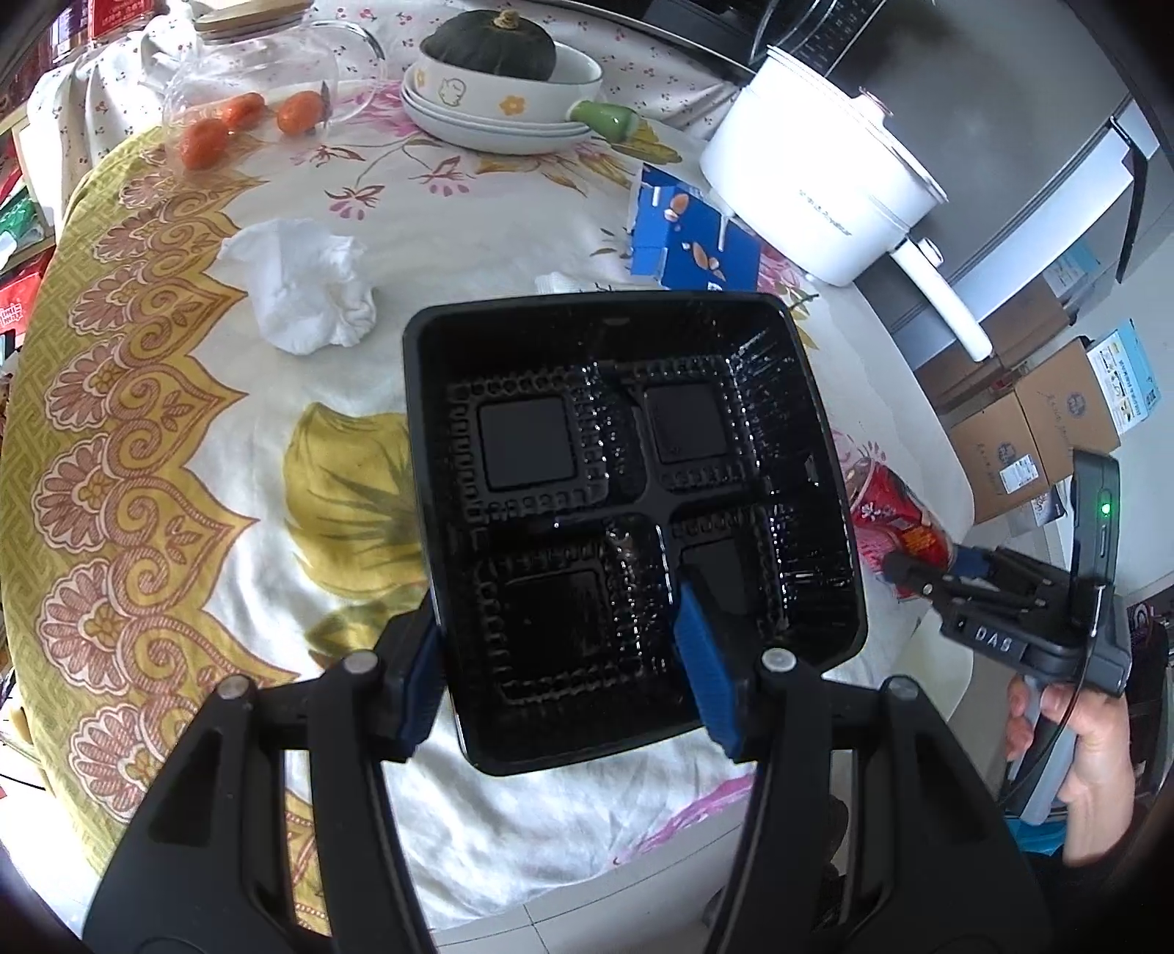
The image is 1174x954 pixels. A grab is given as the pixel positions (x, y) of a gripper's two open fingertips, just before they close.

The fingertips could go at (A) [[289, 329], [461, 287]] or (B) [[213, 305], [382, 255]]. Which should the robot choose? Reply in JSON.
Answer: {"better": "B", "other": "finger_hits_object"}

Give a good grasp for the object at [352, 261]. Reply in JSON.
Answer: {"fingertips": [[214, 305], [377, 278]]}

